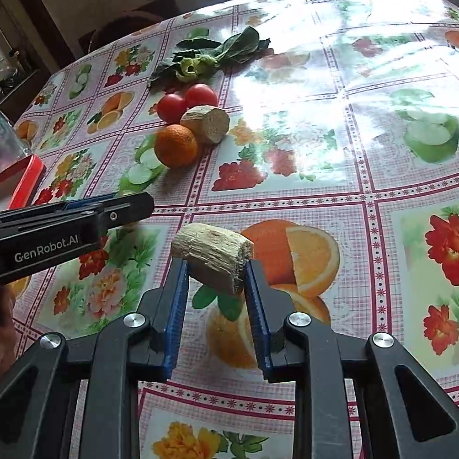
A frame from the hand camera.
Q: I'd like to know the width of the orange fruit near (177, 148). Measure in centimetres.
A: Roughly 3.6 cm
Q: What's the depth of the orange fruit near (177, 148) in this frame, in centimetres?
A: Roughly 22.0 cm
